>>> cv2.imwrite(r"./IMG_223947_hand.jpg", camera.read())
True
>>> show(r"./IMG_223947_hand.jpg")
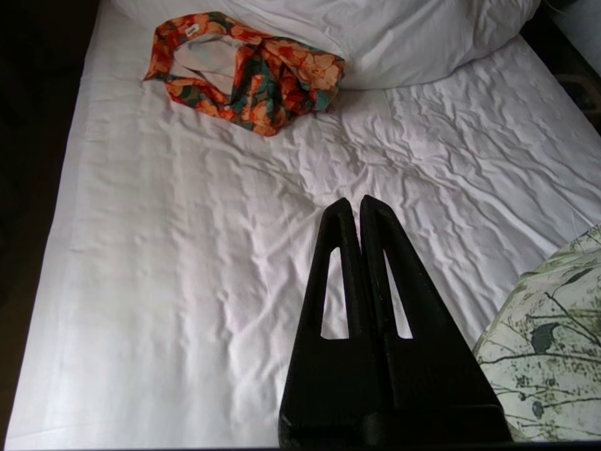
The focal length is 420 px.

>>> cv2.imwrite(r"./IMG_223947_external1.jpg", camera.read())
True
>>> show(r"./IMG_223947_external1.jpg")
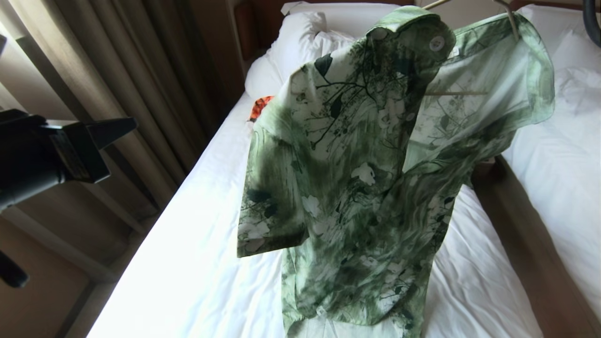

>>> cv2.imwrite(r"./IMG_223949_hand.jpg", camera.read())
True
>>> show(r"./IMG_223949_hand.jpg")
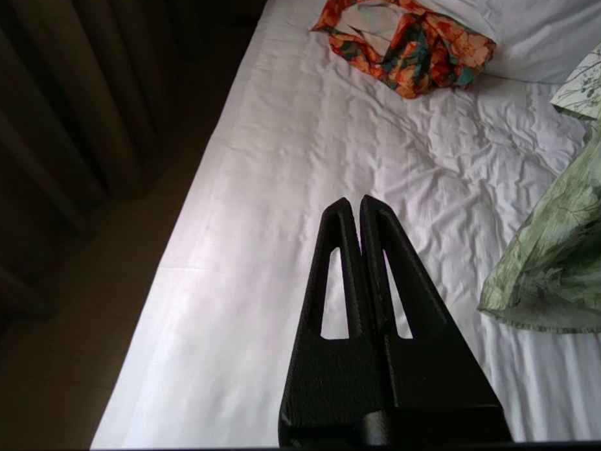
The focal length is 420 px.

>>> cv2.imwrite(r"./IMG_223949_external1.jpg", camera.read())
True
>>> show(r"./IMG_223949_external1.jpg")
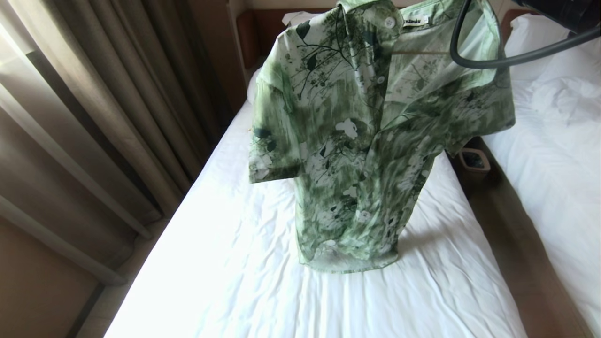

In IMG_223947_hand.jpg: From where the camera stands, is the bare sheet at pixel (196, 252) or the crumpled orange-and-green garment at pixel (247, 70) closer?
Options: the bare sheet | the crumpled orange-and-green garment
the bare sheet
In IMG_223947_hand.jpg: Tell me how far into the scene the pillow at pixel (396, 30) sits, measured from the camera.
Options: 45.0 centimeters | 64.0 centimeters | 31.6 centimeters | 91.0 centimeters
91.0 centimeters
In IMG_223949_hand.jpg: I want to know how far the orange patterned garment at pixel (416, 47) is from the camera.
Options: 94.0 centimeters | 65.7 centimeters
94.0 centimeters
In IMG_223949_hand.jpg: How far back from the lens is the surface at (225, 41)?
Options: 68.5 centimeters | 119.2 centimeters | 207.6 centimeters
207.6 centimeters
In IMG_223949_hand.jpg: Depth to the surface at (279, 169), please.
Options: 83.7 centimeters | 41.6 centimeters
83.7 centimeters
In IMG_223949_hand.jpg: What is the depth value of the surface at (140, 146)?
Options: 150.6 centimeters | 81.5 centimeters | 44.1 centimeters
150.6 centimeters
